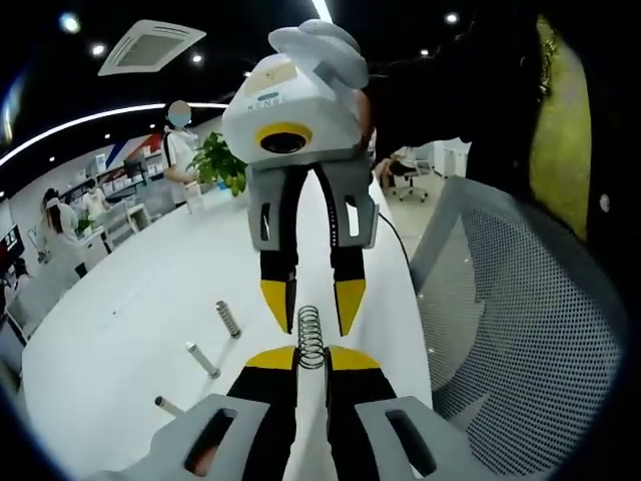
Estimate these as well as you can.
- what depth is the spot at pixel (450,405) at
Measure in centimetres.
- approximately 14.1 cm
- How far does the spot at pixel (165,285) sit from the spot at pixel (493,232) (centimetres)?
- approximately 58.7 cm
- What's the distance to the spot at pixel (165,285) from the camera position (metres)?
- approximately 0.383 m
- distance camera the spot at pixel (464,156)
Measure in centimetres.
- approximately 253.8 cm
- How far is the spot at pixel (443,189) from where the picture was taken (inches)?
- approximately 11.0 in
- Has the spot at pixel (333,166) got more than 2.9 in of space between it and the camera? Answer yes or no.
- yes
